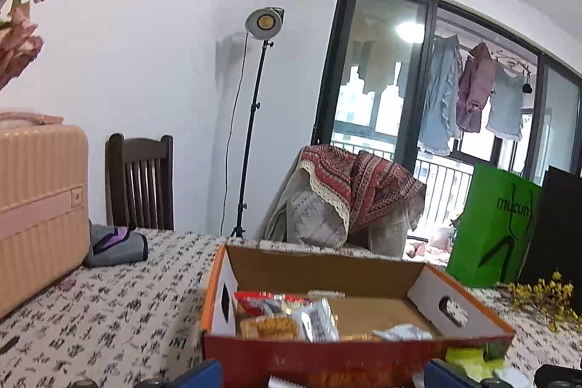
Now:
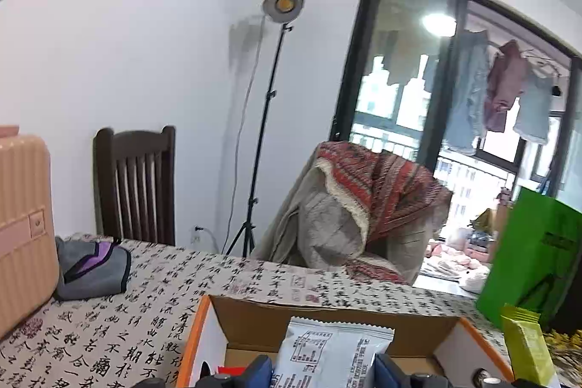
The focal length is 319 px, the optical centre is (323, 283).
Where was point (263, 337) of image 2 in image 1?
[266, 280]
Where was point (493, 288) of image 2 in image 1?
[458, 252]
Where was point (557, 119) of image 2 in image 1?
[530, 116]
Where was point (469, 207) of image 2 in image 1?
[450, 208]
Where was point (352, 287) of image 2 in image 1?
hidden
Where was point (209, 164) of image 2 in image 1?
[200, 173]
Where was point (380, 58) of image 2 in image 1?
[356, 67]
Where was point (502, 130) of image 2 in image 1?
[477, 130]
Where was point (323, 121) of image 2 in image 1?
[305, 132]
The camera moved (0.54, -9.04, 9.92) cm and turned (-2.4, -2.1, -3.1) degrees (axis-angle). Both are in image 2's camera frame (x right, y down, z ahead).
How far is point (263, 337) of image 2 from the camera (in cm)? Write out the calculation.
Match in image 1: (266, 280)
Lens distortion: small
Without the rotation = (266, 280) rotated by (2.4, 2.1, 3.1) degrees = (279, 264)
Shift in y = 264 - 337 = -73 px
Pixels from centre = 264 - 283 = -19 px
Depth = (focal length · move down - pixels from centre · move ahead) / shift = (319 · (-9.04) - (-19) · 9.92) / (-73) = (-2883.76 - (-188.48)) / (-73) = -2695.28 / (-73) = 36.9 cm
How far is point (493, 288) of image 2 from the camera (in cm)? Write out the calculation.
Match in image 1: (458, 252)
Lens distortion: too large to triangulate
Depth ≈ 56.5 cm
